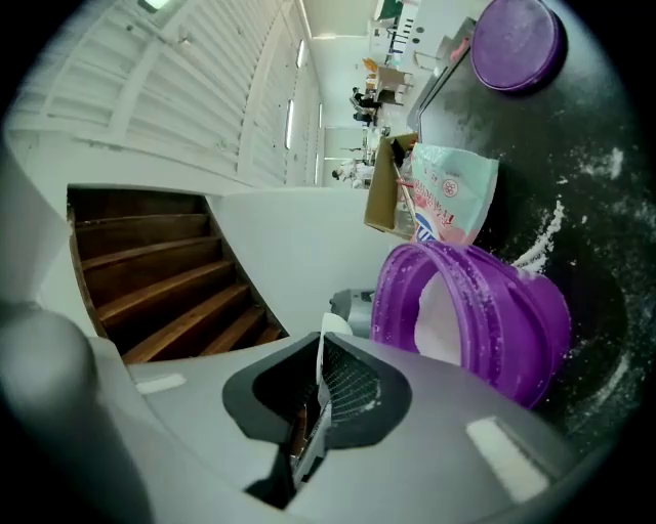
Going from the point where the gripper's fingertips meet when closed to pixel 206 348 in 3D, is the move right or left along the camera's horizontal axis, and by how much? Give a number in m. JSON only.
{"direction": "left", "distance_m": 0.807}

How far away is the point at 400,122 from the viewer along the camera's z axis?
99.96 inches

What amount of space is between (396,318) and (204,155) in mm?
2123

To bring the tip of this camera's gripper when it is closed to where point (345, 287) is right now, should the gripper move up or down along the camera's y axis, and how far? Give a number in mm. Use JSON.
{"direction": "down", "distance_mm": 215}

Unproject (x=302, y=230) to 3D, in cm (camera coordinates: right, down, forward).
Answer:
(-19.8, -23.7, 134.8)

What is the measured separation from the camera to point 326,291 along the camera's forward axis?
1.403m

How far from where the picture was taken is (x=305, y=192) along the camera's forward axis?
1319mm

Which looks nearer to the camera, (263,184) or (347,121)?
(263,184)

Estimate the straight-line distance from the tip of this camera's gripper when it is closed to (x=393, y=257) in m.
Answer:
0.098

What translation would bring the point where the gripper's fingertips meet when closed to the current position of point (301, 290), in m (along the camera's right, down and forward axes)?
(-0.212, 0.250, 1.311)

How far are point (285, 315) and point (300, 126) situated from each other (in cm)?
422.2

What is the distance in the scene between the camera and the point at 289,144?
2.622m

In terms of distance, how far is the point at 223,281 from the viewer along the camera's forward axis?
1.239 metres

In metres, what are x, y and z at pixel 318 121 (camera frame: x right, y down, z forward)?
(-0.219, -4.222, 3.889)

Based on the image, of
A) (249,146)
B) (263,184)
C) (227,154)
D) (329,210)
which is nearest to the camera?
(329,210)

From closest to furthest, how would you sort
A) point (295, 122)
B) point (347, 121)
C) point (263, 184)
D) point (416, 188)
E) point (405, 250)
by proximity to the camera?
point (405, 250) < point (416, 188) < point (263, 184) < point (295, 122) < point (347, 121)

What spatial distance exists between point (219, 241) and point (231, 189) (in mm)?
644

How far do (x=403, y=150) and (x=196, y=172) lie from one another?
1.619 meters

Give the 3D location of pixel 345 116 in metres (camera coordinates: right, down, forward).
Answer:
(0.658, -4.537, 3.931)

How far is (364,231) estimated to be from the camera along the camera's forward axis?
131.3 centimetres

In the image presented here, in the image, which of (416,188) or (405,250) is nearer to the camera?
(405,250)

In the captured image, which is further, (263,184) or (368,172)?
(368,172)

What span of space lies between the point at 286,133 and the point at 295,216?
2.390m

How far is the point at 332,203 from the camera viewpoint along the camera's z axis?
1308mm

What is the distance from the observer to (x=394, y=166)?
77.6 centimetres

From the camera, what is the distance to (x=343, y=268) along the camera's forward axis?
4.474 feet

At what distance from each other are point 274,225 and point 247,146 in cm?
145.6
